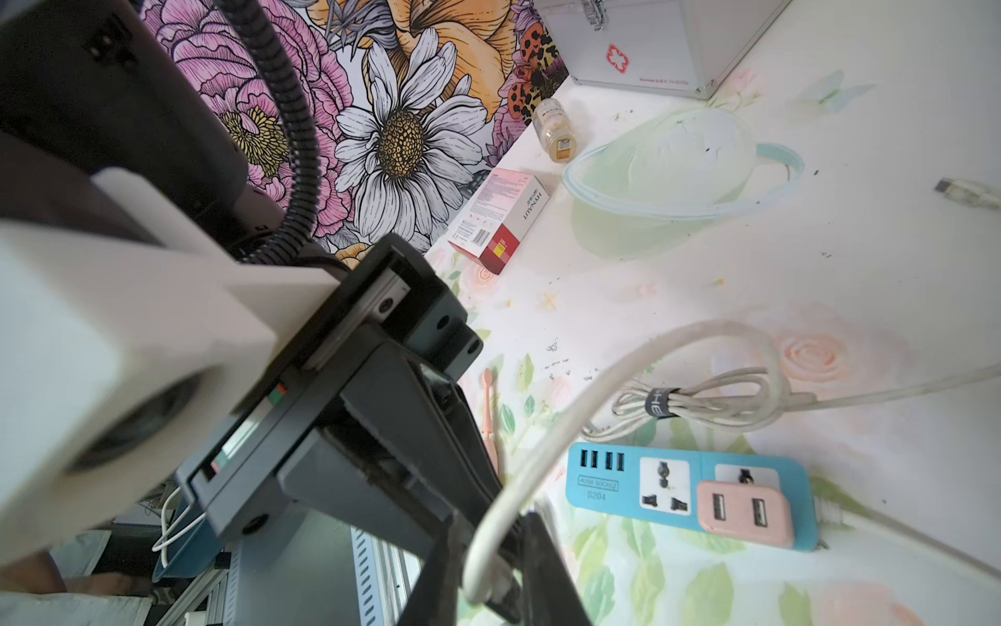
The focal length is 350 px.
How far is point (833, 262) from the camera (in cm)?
27.2
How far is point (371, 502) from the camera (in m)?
0.105
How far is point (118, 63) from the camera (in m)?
0.095
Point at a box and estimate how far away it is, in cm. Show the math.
Position in the image: (505, 205)
Opposite edges: (470, 257), (527, 174)
Size in pixels = √((527 − 470)² + (257 − 174)²) = 101 px
Actual size ≈ 13.5 cm
Distance = focal length × actual size / size in pixels = 350 × 13.5 / 101 = 46.8 cm
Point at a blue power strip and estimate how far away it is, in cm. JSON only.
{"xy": [613, 474], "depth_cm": 28.5}
